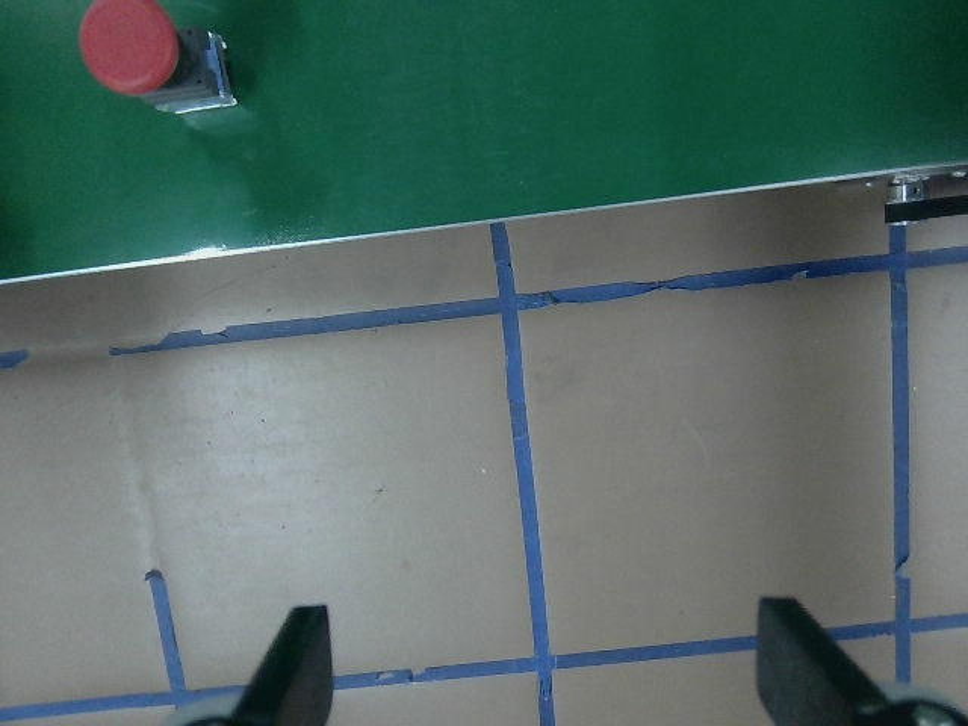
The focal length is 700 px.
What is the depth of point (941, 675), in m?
0.469
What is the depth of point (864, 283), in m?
0.425
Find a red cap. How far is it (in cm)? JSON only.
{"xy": [129, 37], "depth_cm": 28.4}
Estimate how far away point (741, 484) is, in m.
0.447
